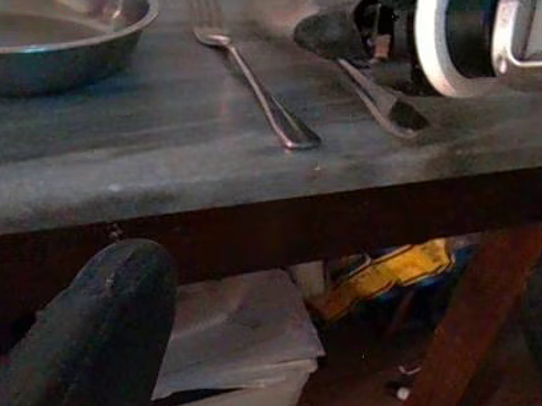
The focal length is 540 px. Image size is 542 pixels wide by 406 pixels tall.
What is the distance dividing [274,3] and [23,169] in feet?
0.871

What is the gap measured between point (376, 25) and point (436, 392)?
0.456 meters

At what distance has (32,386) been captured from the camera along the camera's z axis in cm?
6.0

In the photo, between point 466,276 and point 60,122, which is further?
point 466,276

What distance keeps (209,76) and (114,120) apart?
7.0cm

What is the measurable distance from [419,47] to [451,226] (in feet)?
0.469

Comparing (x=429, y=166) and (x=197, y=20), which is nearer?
(x=429, y=166)

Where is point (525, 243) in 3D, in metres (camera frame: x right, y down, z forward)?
(0.212, 0.033, 0.432)

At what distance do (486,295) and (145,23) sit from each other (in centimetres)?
38.2

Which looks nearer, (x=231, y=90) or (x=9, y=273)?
(x=9, y=273)

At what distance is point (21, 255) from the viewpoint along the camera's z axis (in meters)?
0.222

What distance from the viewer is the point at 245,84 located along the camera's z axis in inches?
11.69

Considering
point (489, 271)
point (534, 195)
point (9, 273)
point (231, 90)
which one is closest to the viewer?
point (9, 273)

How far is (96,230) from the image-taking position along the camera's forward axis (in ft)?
0.730

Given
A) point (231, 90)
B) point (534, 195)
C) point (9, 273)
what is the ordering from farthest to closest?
1. point (534, 195)
2. point (231, 90)
3. point (9, 273)

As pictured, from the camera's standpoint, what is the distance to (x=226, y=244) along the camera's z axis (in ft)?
0.904

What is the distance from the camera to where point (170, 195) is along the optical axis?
0.221 meters

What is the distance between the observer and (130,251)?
90 mm

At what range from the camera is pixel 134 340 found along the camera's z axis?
0.260ft

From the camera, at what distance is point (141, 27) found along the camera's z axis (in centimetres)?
26.8

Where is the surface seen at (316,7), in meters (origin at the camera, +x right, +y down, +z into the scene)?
(0.035, -0.146, 0.410)

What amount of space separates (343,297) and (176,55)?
671 millimetres

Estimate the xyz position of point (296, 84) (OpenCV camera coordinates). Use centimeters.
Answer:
(1.5, -6.6, 30.2)
